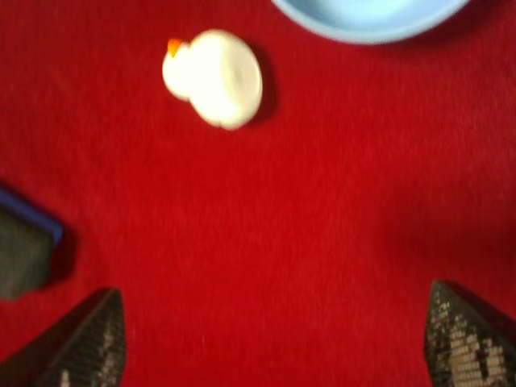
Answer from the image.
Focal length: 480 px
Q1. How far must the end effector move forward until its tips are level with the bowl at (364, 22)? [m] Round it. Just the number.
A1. 0.17

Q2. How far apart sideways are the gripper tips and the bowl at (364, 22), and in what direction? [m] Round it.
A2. right 0.05

